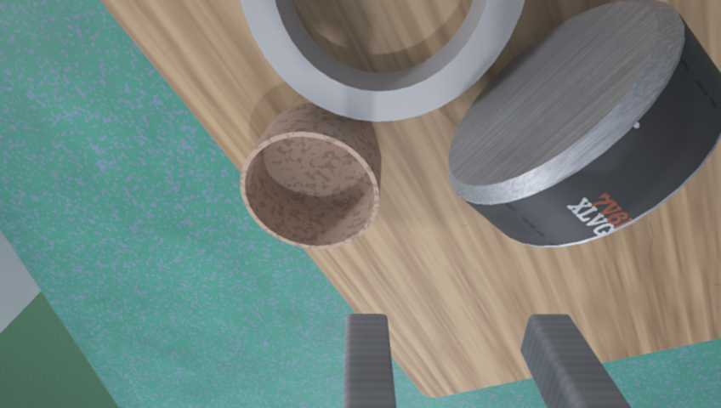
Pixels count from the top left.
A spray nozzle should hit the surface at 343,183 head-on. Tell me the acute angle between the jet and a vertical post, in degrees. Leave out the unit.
0
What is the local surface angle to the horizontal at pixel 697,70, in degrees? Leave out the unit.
51
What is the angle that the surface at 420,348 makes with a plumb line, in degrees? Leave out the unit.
90
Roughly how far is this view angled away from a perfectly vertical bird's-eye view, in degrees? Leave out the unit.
36
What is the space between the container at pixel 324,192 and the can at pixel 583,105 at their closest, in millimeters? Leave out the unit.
31
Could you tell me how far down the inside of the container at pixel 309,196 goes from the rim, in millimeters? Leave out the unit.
31
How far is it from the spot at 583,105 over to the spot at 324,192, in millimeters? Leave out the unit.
135
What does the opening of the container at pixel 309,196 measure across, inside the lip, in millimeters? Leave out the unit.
60
